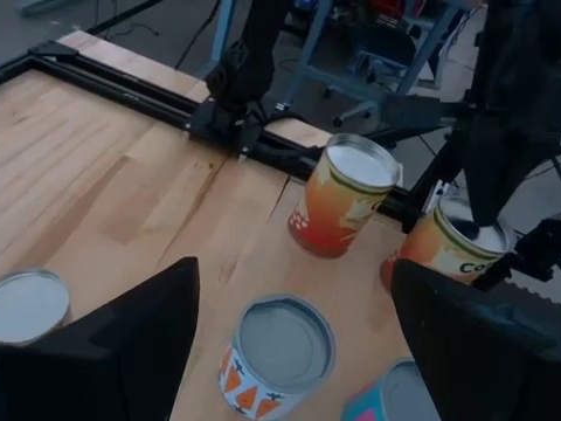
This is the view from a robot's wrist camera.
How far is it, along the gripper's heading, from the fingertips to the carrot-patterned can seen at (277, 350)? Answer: ~3.8 in
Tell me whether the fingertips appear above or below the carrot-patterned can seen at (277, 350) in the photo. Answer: above
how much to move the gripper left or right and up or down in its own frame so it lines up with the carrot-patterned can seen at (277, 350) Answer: left: 0.2 in; down: 4.2 in
